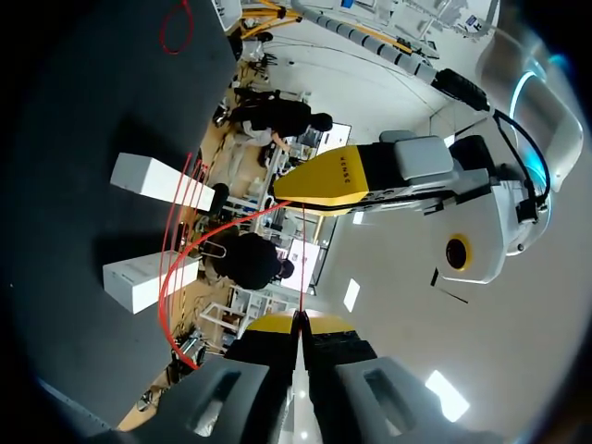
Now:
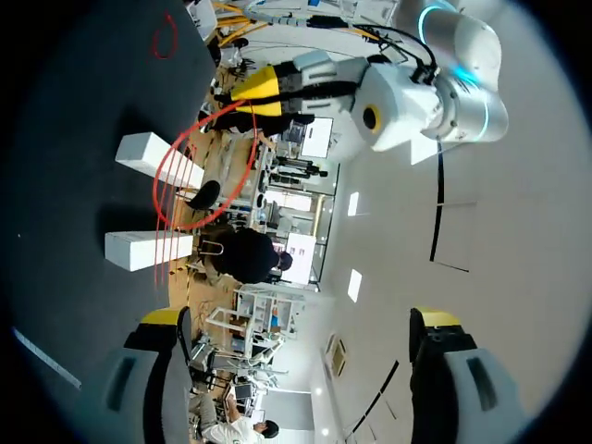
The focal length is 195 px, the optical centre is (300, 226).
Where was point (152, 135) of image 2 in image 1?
[153, 161]
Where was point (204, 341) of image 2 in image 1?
[196, 336]
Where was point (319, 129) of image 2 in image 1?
[336, 135]
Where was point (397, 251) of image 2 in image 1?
[399, 268]
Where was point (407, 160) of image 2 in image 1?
hidden
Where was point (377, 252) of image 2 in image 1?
[379, 266]
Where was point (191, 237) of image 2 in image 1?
[196, 263]
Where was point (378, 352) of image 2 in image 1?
hidden
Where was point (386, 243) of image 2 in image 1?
[388, 259]
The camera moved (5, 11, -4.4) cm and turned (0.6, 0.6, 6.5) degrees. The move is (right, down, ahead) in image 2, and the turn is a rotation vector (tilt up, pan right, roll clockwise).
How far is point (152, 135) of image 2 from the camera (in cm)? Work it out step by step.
Match in image 1: (153, 161)
Lens distortion: too large to triangulate
Depth: about 27.1 cm
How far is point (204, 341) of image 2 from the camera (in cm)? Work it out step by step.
Match in image 1: (196, 336)
Lens distortion: too large to triangulate
Depth: about 224.3 cm
